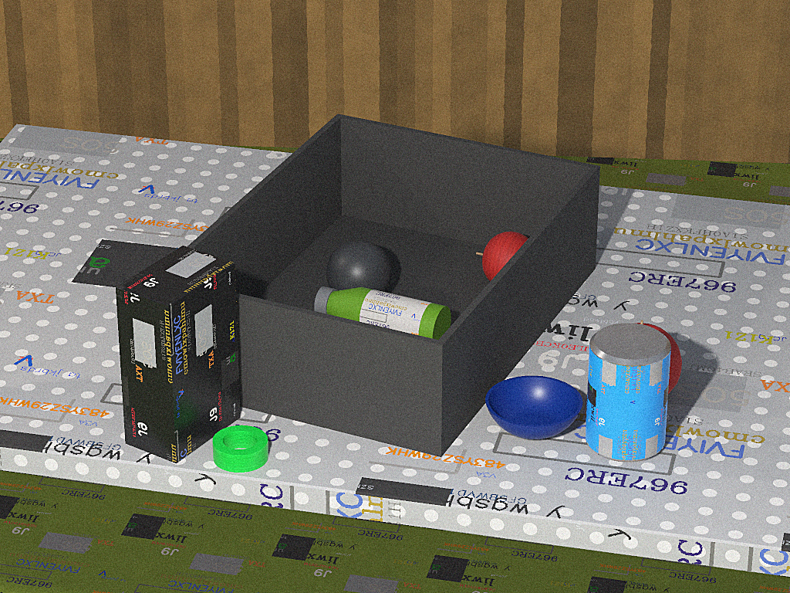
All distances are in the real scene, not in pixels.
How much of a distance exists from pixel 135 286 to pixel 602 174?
2.76 metres

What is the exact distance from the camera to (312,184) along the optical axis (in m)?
2.63

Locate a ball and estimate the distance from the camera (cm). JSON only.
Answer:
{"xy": [359, 266], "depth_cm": 250.6}

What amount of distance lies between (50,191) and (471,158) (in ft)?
1.61

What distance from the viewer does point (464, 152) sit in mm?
2617

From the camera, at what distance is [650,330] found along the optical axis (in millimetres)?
2288

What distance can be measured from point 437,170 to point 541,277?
23.5 centimetres

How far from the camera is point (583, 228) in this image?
2555 millimetres

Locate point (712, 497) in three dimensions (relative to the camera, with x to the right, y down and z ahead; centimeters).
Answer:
(28.6, 18.1, 224.7)

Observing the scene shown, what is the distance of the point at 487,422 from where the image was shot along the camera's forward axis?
2.36 m

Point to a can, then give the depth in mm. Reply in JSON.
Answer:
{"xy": [627, 392], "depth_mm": 2256}

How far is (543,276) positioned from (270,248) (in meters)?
0.29

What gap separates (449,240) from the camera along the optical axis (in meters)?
2.67

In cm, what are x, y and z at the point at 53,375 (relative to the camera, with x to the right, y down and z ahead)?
(-33.3, 7.7, 243.2)

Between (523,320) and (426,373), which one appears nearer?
(426,373)

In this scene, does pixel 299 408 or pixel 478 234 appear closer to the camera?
pixel 299 408

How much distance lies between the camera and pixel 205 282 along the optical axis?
7.385 feet

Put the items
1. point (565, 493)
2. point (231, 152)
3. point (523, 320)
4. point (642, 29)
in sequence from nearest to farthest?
point (565, 493) < point (523, 320) < point (231, 152) < point (642, 29)

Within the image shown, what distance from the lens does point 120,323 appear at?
2258mm
